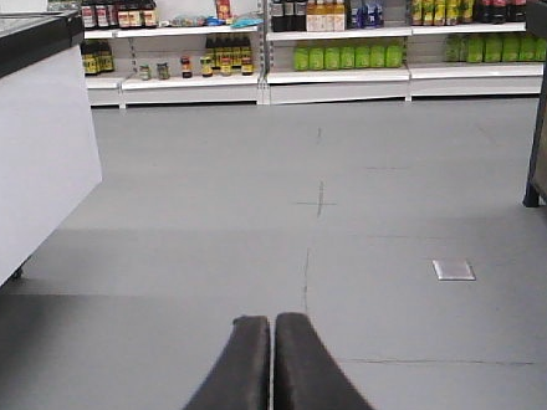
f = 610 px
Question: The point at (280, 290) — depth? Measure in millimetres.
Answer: about 1925 millimetres

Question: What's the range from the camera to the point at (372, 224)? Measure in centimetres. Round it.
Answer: about 232 centimetres

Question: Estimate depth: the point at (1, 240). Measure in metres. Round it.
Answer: about 1.38 metres

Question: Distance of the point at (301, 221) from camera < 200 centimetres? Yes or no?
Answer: no

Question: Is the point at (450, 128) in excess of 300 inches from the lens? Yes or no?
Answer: no

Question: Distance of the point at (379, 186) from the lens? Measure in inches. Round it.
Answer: about 104 inches

